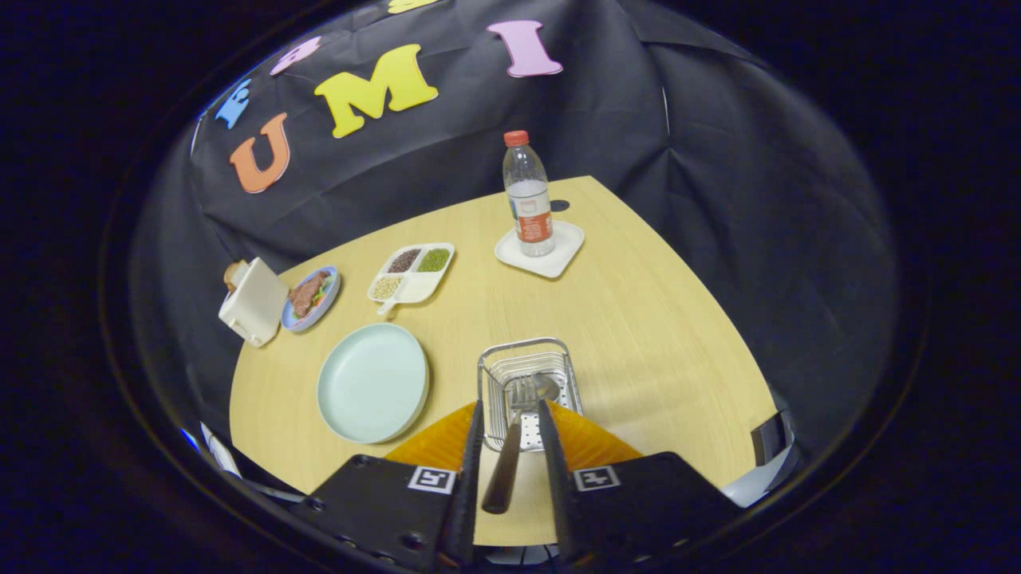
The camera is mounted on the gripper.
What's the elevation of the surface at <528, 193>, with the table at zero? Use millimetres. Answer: roughly 137 millimetres
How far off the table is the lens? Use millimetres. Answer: roughly 280 millimetres
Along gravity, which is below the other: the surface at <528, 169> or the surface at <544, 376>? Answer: the surface at <544, 376>
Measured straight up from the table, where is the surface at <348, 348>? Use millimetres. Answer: roughly 23 millimetres
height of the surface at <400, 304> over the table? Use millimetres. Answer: roughly 0 millimetres
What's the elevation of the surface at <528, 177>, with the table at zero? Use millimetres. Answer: roughly 162 millimetres
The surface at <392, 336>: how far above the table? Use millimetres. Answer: roughly 17 millimetres
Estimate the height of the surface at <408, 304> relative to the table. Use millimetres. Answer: roughly 0 millimetres
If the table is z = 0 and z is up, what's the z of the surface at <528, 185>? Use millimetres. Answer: roughly 149 millimetres
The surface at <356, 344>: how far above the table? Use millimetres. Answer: roughly 20 millimetres
